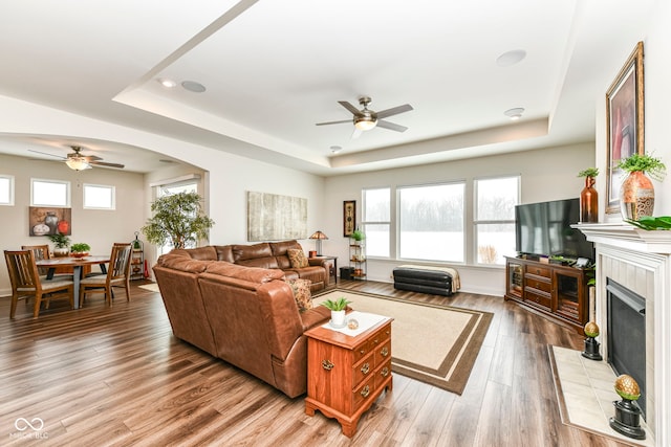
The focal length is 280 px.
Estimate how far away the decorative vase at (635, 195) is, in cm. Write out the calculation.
Opposite edges: (637, 170), (637, 220)
Real size ≈ 29.3 cm
Size in the image = 220 - 170 = 50 px
Distance = focal length * real size / size in the image = 280 * 29.3 / 50 = 164.1 cm
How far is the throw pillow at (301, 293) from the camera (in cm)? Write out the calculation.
Opposite edges: (295, 278), (308, 309)
Real size ≈ 28.9 cm
Size in the image = sqrt((308 - 295)^2 + (309 - 278)^2) = 34 px
Distance = focal length * real size / size in the image = 280 * 28.9 / 34 = 238.0 cm
